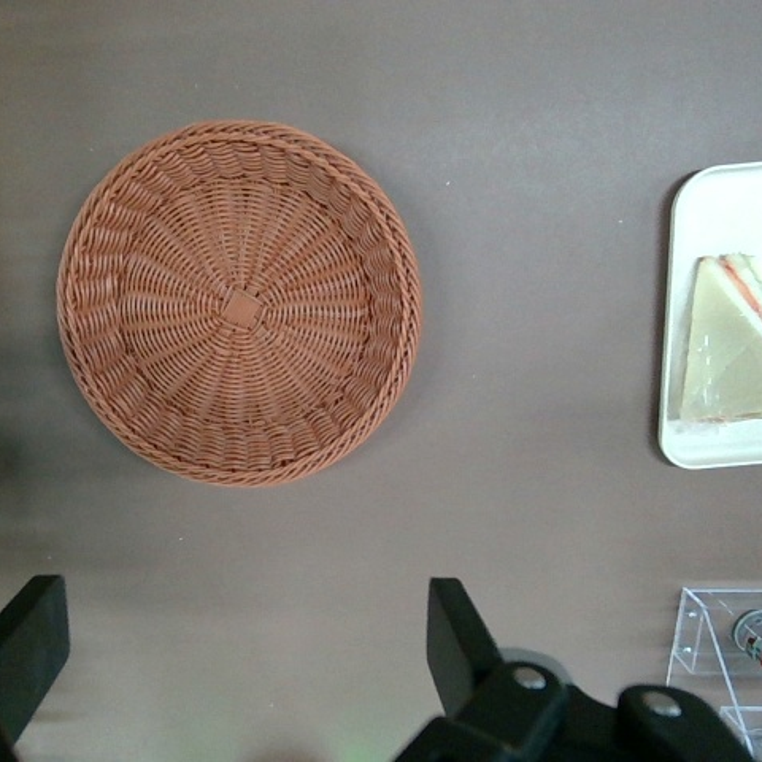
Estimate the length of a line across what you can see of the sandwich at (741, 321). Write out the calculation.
Physical size ~ 14.1 cm
Opposite edges: (741, 254), (741, 418)
Apparent size = 418 - 254 = 164 px
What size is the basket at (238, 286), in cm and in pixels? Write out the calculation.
Physical size ~ 29.2 cm
Opposite edges: (238, 121), (238, 484)
Apparent size = 484 - 121 = 363 px
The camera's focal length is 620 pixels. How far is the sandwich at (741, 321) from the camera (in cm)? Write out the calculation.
Distance from the camera = focal length * physical size / apparent size = 620 * 14.1 / 164 = 53.3 cm
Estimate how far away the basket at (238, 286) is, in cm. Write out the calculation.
Distance from the camera = focal length * physical size / apparent size = 620 * 29.2 / 363 = 49.9 cm
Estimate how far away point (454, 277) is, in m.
0.537
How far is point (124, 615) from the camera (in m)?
0.631
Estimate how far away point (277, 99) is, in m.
0.505
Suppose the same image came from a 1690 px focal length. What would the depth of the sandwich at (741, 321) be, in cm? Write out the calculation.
Distance from the camera = focal length * physical size / apparent size = 1690 * 14.1 / 164 = 145.3 cm
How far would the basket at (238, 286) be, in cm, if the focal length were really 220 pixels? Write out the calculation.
Distance from the camera = focal length * physical size / apparent size = 220 * 29.2 / 363 = 17.7 cm
